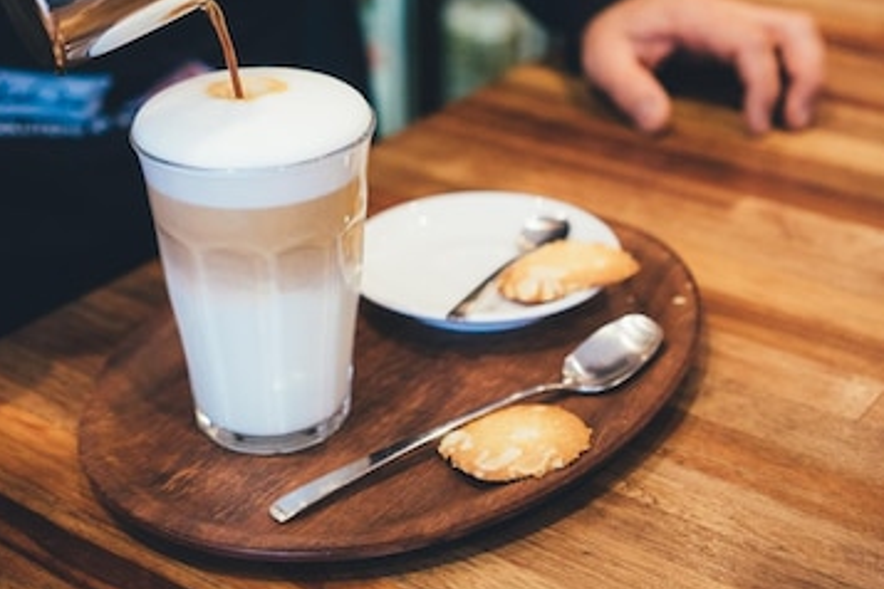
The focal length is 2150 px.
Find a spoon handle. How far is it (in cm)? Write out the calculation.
Position in the image: (394, 454)
Endpoints: (268, 511), (560, 379)
Size in the image = sqrt((560 - 268)**2 + (511 - 379)**2) = 320 px
Actual size ~ 11.0 cm
Distance = focal length * actual size / size in the image = 2150 * 11.0 / 320 = 73.9 cm
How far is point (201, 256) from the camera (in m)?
0.755
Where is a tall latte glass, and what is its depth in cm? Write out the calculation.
Position in the image: (261, 246)
Endpoints: (251, 68), (276, 449)
Size in the image = sqrt((276 - 251)**2 + (449 - 68)**2) = 382 px
Actual size ~ 13.4 cm
Distance = focal length * actual size / size in the image = 2150 * 13.4 / 382 = 75.4 cm
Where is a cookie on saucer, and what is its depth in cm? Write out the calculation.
Position in the image: (565, 270)
Endpoints: (498, 283), (635, 258)
Size in the image = sqrt((635 - 498)**2 + (283 - 258)**2) = 139 px
Actual size ~ 5.5 cm
Distance = focal length * actual size / size in the image = 2150 * 5.5 / 139 = 85.1 cm
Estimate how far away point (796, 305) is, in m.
0.874
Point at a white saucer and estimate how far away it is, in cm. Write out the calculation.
Position in the image: (461, 256)
Endpoints: (365, 268), (615, 236)
Size in the image = sqrt((615 - 365)**2 + (268 - 236)**2) = 252 px
Actual size ~ 10.6 cm
Distance = focal length * actual size / size in the image = 2150 * 10.6 / 252 = 90.4 cm
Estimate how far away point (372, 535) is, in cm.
71.9
